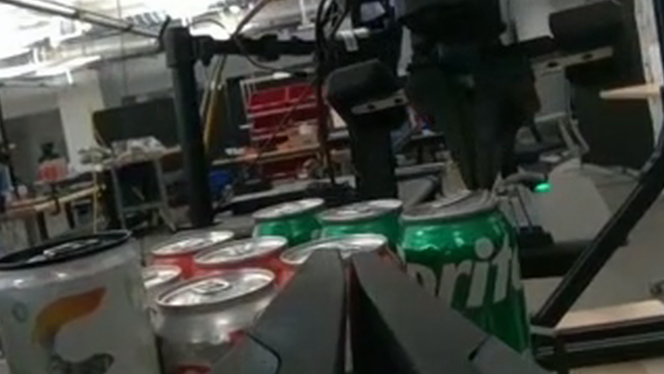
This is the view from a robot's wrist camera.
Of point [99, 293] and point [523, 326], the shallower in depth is point [99, 293].
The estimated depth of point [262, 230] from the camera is 475 mm.
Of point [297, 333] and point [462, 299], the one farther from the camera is point [462, 299].
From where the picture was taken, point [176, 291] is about 300 mm away.
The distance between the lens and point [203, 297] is 280 mm.
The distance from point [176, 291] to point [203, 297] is 26 mm.
